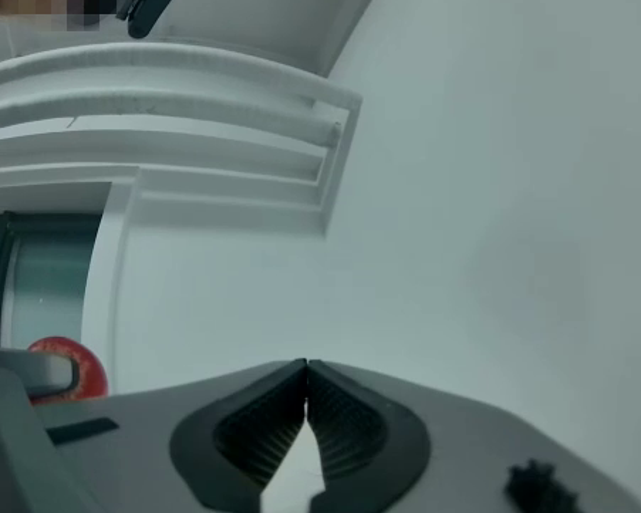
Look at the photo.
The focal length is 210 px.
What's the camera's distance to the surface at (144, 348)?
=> about 61.3 cm
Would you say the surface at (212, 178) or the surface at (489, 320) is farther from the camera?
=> the surface at (212, 178)
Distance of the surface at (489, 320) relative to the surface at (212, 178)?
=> about 120.5 cm
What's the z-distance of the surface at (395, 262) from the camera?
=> about 68.2 cm
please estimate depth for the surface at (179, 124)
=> about 81.9 cm
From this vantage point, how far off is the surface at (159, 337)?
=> about 65.3 cm
